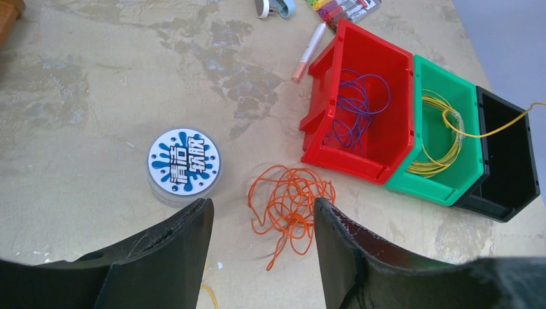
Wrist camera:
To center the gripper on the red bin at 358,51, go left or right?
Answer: right
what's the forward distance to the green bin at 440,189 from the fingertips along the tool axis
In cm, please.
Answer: 13.8
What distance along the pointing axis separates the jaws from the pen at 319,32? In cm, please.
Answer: 33.8
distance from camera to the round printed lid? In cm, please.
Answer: 23.5
